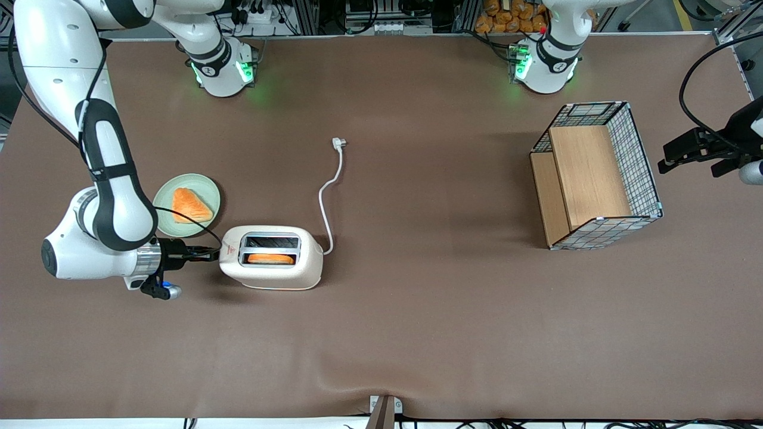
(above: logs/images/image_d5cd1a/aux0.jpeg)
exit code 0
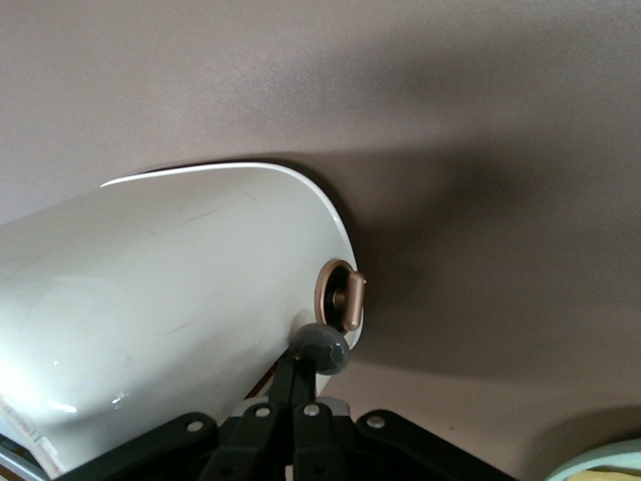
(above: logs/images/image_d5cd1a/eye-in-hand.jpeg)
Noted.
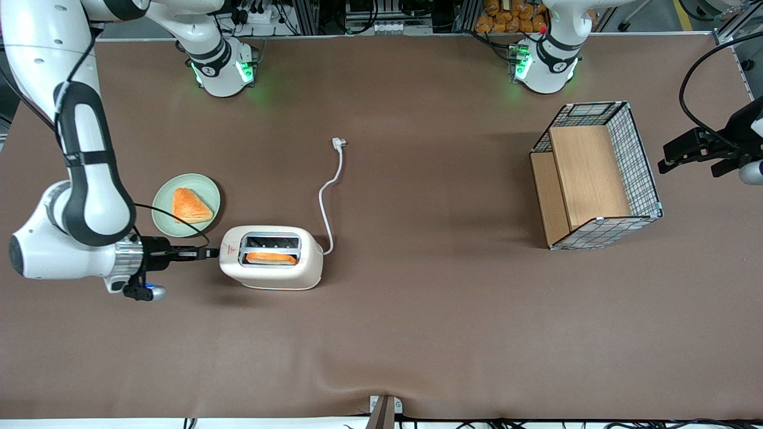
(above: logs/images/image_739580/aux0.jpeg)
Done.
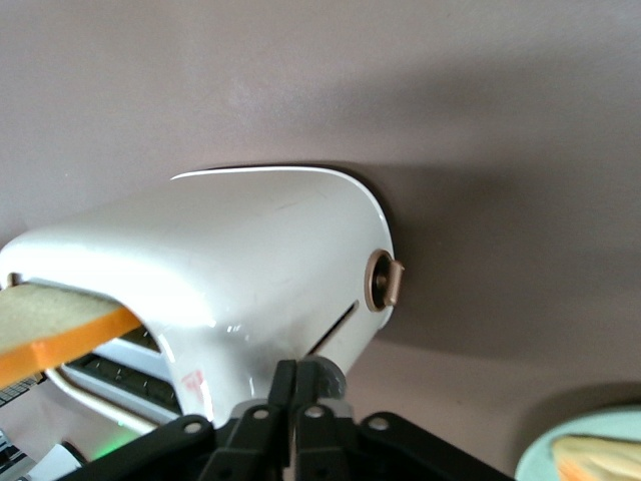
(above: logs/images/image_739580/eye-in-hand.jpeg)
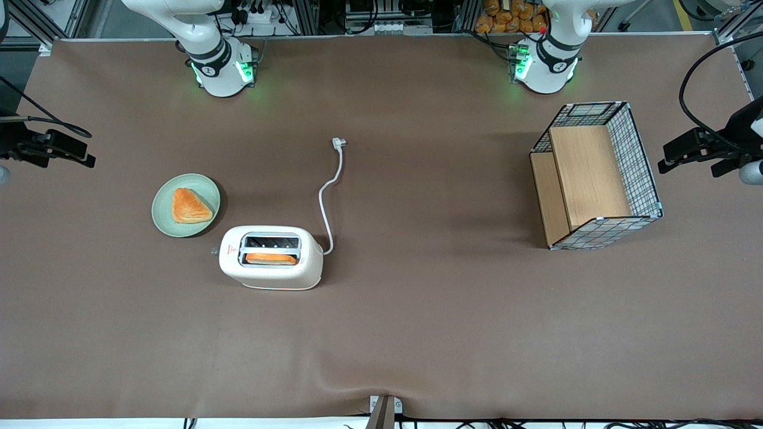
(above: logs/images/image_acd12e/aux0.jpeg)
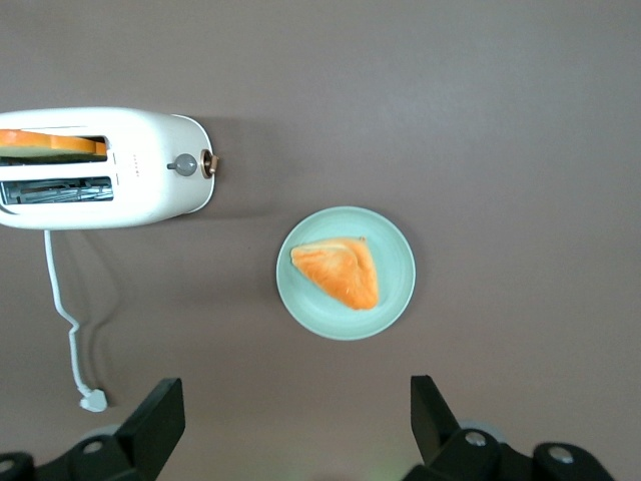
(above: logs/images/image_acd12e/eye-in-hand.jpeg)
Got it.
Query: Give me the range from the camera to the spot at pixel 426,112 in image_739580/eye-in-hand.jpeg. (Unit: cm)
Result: 23.4 centimetres
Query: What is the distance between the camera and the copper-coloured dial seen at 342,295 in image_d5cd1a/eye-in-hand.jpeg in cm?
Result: 19.2 centimetres
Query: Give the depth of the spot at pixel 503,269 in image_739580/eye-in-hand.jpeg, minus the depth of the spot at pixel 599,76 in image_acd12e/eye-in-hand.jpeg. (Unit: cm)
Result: -25.5 centimetres
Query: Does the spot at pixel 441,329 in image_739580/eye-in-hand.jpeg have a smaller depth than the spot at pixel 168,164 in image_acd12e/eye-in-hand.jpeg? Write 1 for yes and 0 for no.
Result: 1
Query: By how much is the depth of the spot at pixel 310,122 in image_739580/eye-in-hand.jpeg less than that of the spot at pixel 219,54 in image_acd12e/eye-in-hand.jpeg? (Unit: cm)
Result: 25.0 centimetres
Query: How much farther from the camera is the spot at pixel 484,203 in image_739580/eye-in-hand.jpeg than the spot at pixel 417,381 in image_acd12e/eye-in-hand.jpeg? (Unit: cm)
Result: 9.8 centimetres
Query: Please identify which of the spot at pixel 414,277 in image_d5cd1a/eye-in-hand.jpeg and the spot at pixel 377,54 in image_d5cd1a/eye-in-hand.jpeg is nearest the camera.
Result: The spot at pixel 377,54 in image_d5cd1a/eye-in-hand.jpeg
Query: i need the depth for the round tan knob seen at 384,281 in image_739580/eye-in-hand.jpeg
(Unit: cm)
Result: 24.1 centimetres
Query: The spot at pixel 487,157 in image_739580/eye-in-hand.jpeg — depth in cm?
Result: 22.6 centimetres
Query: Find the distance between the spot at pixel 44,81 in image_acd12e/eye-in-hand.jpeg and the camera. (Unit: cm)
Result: 54.7 centimetres
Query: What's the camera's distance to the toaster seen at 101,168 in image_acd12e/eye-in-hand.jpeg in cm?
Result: 40.8 centimetres
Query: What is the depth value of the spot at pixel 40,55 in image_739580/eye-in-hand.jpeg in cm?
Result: 40.4 centimetres
